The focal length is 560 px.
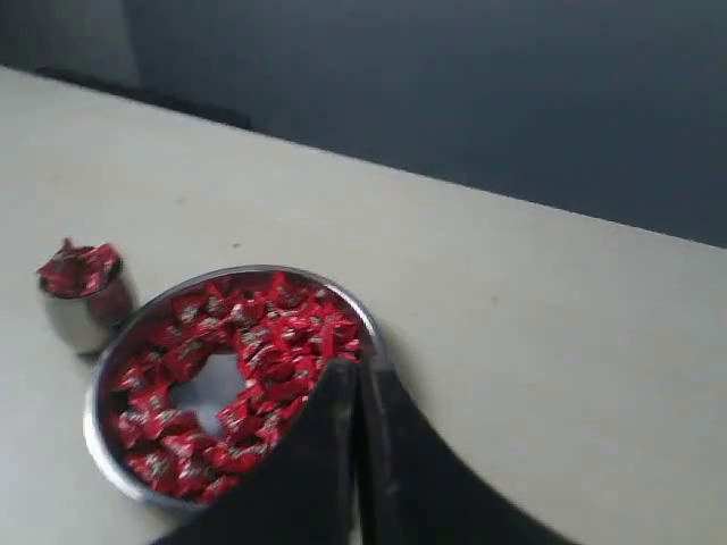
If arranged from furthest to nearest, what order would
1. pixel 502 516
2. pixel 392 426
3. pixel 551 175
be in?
1. pixel 551 175
2. pixel 392 426
3. pixel 502 516

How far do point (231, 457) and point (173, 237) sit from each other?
28.6cm

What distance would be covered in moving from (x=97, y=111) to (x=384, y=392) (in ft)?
2.781

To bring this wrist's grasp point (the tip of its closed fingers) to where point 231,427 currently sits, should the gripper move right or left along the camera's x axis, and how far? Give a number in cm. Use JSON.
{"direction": "left", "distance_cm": 10.0}

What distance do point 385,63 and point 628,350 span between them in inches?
23.26

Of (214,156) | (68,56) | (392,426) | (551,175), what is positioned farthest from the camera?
(68,56)

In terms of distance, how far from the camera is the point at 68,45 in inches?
47.41

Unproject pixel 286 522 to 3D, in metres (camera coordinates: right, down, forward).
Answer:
(-0.008, 0.030, 0.062)

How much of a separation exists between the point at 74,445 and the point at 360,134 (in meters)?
0.713

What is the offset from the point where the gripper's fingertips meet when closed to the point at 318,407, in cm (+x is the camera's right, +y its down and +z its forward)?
(-0.7, -0.6, -2.7)

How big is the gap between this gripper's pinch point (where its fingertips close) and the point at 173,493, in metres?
0.337

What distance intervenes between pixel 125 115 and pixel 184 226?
0.283 meters

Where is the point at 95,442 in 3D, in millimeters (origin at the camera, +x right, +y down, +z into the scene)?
(-189, 138, 402)

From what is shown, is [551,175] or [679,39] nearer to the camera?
[679,39]

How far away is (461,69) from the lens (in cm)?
87.3

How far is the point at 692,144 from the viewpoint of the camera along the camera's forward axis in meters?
0.831

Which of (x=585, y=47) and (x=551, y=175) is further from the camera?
(x=551, y=175)

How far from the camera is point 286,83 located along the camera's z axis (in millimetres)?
1004

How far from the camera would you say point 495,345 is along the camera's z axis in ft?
1.722

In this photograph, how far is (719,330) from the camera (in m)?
0.545

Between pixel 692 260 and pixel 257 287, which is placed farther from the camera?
pixel 692 260

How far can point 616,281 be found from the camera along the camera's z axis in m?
0.595

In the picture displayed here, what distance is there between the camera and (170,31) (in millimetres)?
1045

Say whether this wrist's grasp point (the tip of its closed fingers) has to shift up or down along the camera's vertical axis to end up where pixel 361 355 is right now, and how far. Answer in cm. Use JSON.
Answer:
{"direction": "down", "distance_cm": 6.1}

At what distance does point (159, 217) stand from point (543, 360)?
440mm

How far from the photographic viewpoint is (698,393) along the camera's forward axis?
491 millimetres

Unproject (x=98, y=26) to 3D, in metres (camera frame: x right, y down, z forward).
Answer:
(-0.534, -0.451, 1.147)
